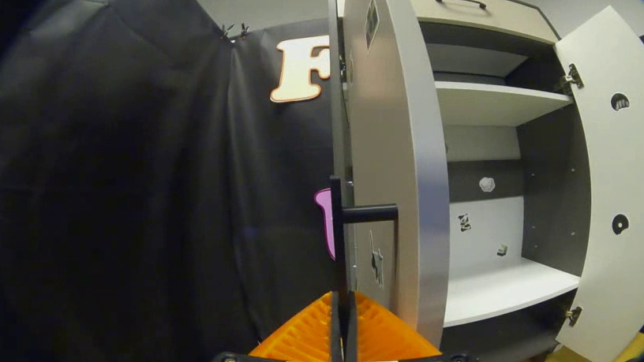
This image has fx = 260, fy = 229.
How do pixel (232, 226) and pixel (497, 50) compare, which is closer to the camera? Pixel (497, 50) is in front.
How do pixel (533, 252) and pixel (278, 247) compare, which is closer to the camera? Pixel (533, 252) is in front.
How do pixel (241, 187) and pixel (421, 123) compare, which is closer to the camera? Pixel (421, 123) is in front.
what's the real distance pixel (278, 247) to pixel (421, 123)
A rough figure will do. Straight line: 77 centimetres.
